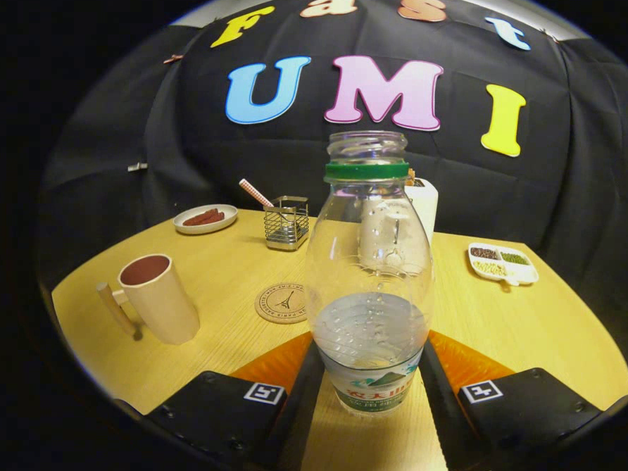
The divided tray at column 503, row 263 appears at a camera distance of 33.4 centimeters.
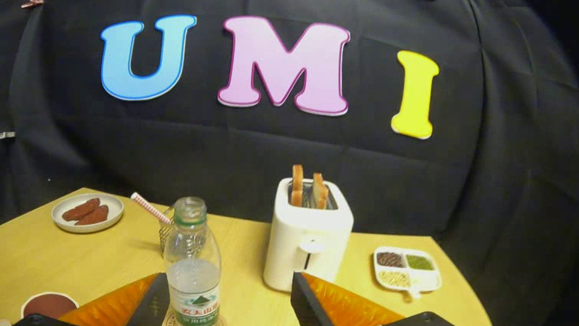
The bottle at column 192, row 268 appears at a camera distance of 19.5 centimeters.
